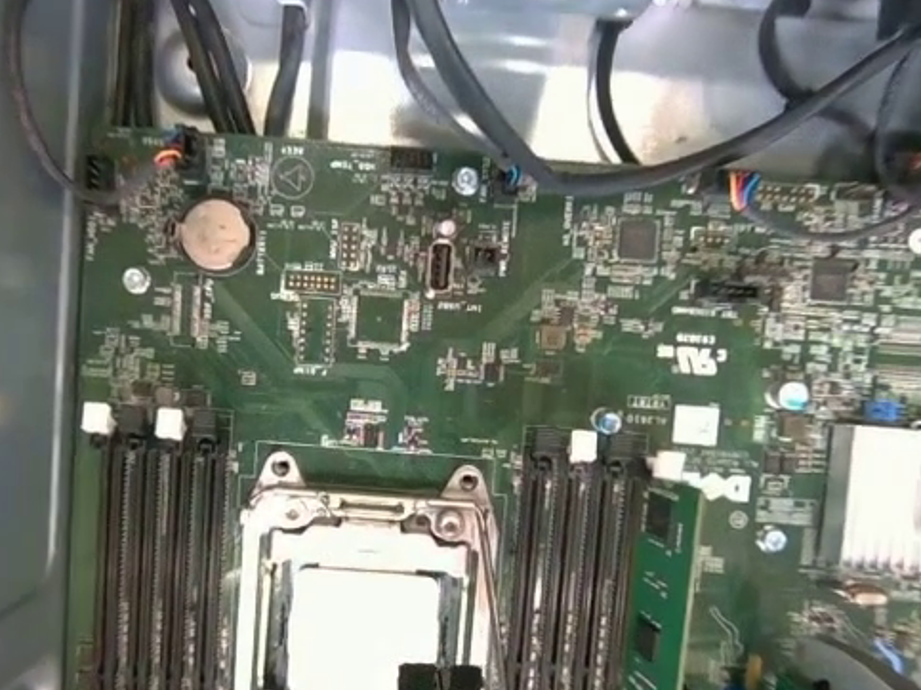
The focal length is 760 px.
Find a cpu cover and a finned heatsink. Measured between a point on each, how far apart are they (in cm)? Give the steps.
Cpu cover: at (365, 506), depth ≈ 22.1 cm
Finned heatsink: at (910, 498), depth ≈ 21.7 cm
Gap across the image ≈ 15.8 cm
Depth gap = 22.1 - 21.7 = 0.4 cm
Distance = √(gap across the image² + depth gap²) = √(15.8² + 0.4²) = 15.8 cm
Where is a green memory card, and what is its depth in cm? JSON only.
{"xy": [666, 626], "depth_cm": 20.2}
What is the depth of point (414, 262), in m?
0.22
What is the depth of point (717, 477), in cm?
22.6
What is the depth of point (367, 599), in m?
0.22
